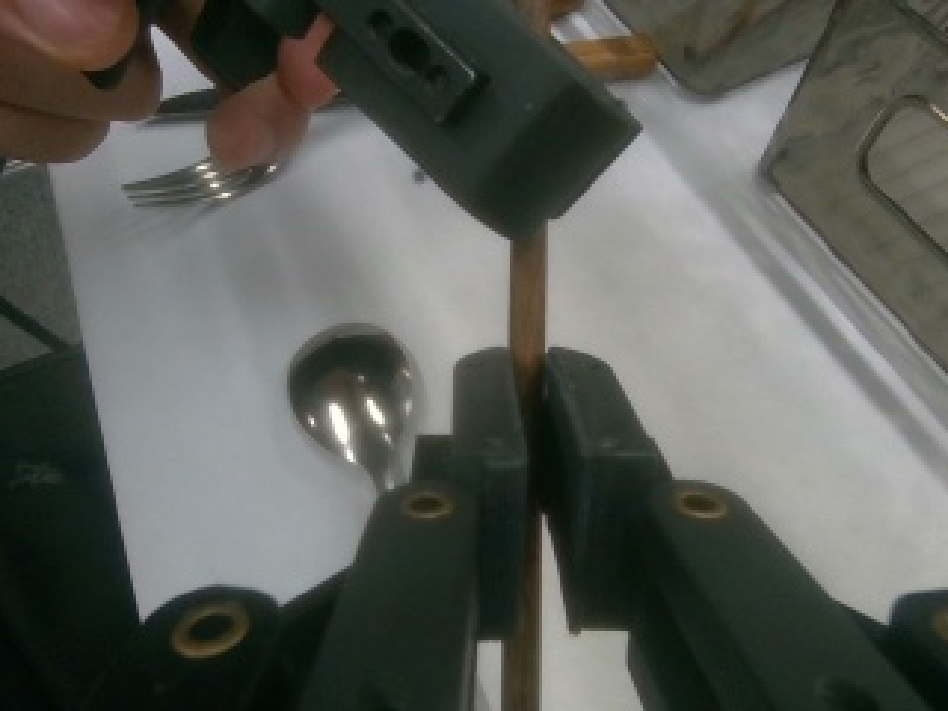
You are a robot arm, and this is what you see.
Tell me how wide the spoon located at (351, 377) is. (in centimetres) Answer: Looks like 3.6 centimetres.
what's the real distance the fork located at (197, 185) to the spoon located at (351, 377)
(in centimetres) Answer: Roughly 10.2 centimetres in a straight line.
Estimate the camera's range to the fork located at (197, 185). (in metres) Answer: Approximately 0.237 metres.
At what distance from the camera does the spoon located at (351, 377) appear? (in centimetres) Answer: 19.9 centimetres.
